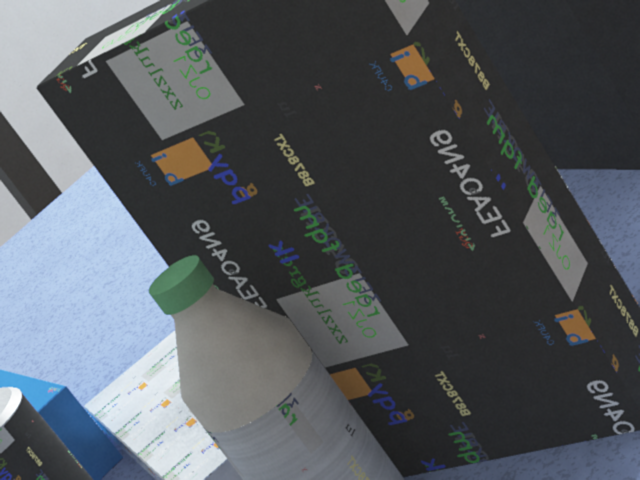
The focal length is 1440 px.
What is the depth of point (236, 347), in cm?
69.6
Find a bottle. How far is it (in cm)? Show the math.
Location: (262, 387)
Opposite edges: (206, 431), (313, 353)
Size in pixels = √((313 - 206)² + (431 - 353)²) = 132 px
Real size ≈ 6.6 cm
Distance from the camera = focal length · real size / size in pixels = 1440 · 6.6 / 132 = 72.0 cm
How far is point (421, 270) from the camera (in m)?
0.701
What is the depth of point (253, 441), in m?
0.705
